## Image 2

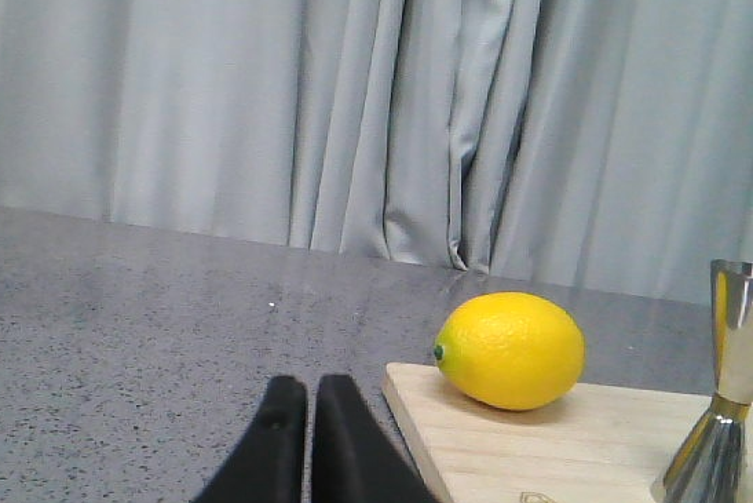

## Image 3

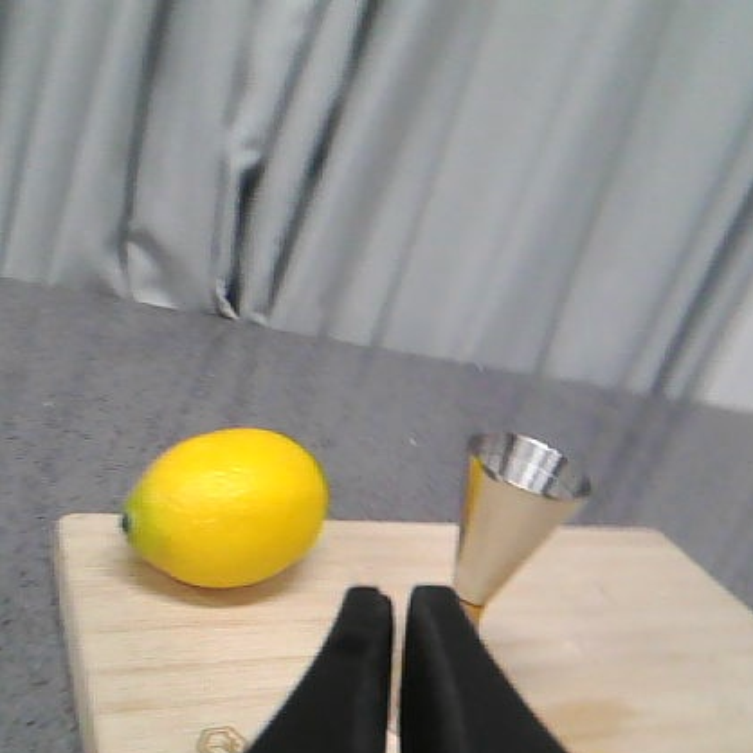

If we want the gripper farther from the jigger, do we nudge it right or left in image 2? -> Left
